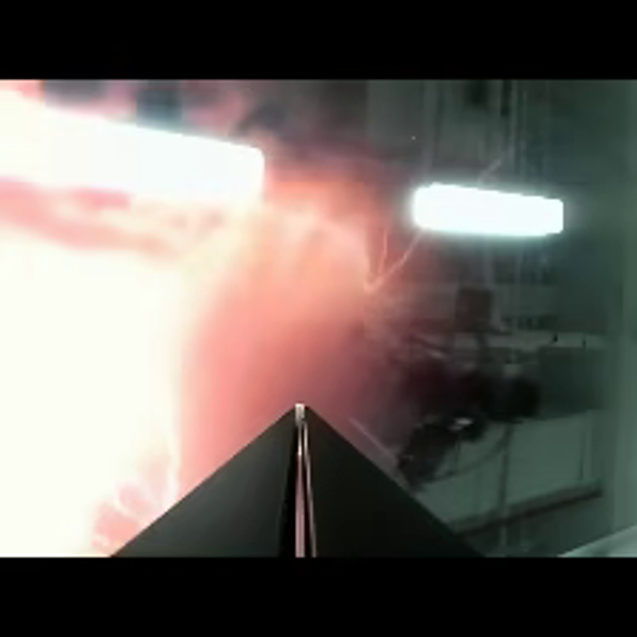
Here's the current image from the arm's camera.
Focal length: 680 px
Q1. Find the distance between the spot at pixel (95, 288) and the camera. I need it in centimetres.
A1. 31.3cm

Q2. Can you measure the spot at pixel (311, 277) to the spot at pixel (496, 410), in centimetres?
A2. 19.9cm

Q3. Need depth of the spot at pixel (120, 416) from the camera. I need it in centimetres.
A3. 32.9cm

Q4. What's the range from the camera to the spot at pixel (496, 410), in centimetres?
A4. 49.9cm

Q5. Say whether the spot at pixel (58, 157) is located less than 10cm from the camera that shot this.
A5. no

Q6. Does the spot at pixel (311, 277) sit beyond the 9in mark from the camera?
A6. yes

